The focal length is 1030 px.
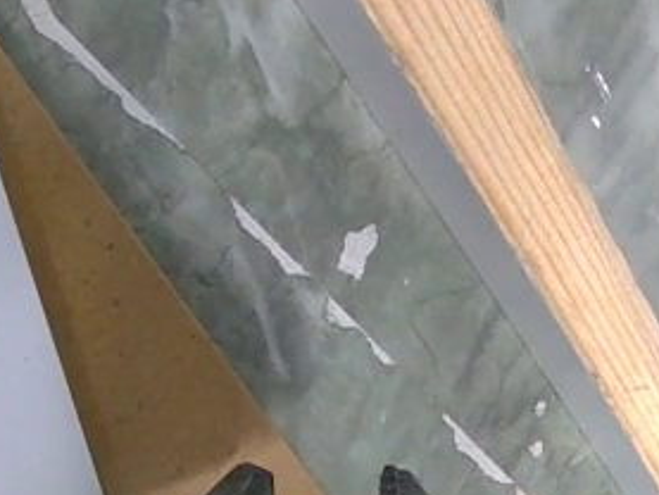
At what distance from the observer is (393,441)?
17.7 cm

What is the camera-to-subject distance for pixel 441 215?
168mm

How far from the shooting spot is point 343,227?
0.160 meters

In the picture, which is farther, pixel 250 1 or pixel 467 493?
pixel 467 493

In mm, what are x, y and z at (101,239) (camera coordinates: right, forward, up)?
(-30, 138, 1)

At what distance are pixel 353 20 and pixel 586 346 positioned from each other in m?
0.064

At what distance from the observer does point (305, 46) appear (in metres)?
0.149

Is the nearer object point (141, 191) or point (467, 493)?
point (141, 191)

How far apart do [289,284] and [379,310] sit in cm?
1.8

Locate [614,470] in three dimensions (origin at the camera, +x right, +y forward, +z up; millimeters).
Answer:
(59, 206, -46)

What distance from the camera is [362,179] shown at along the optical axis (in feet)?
0.521

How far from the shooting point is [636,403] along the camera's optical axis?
0.175 meters

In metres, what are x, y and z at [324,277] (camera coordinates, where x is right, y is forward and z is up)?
(-0.001, 0.161, -0.005)

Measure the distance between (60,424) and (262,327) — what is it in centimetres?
3.5

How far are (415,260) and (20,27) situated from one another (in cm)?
7.0

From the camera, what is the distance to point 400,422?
0.176 meters

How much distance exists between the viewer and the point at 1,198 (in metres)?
0.126

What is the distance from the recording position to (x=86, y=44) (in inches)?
5.32

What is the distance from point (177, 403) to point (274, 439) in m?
0.019

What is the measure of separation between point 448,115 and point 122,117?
0.046 m
